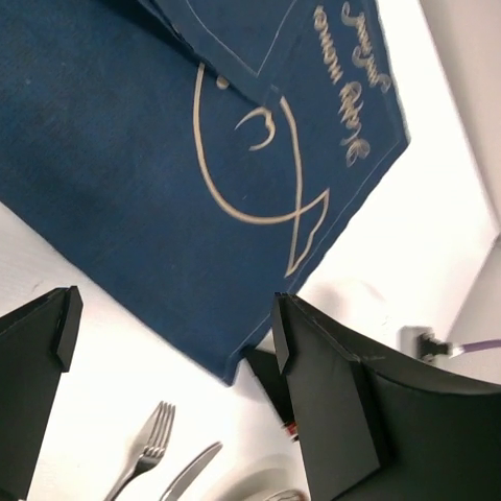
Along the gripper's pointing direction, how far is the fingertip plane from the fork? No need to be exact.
1 cm
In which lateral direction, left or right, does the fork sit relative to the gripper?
left
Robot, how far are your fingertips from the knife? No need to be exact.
35 cm
